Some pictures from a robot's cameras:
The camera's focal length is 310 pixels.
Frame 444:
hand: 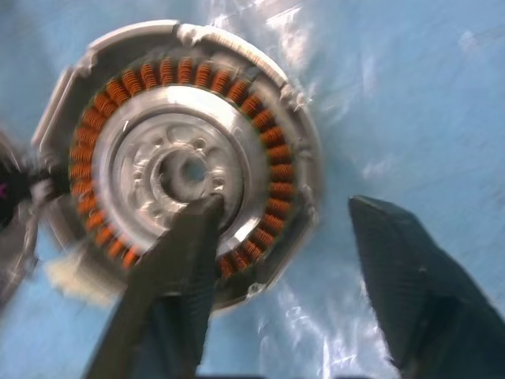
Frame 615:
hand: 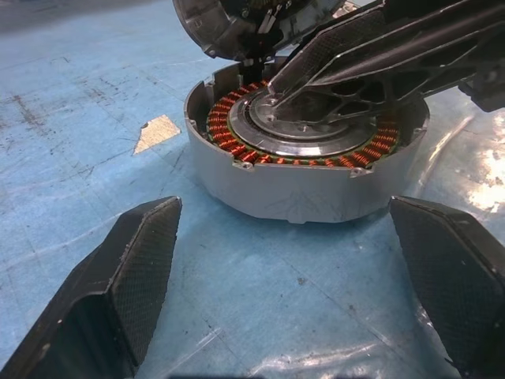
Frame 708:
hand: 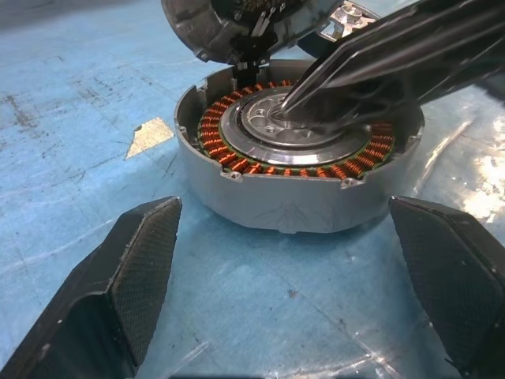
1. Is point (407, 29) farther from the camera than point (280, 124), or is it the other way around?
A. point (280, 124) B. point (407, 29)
A
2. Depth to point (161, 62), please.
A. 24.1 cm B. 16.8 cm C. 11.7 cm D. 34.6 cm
A
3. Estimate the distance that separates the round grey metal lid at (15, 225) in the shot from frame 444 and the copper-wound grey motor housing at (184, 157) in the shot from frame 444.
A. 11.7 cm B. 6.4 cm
B
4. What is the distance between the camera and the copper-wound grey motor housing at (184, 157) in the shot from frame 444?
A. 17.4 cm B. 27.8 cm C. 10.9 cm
C
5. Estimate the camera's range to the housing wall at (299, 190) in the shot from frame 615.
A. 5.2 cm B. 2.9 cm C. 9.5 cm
C
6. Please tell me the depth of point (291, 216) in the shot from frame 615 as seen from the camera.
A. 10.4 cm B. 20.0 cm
A
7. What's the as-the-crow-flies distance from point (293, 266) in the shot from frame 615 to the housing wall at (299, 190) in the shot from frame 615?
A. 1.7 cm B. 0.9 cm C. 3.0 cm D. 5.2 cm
C
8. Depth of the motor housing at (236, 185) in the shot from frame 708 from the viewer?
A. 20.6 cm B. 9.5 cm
B
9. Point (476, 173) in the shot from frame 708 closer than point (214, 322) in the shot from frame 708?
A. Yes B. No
B
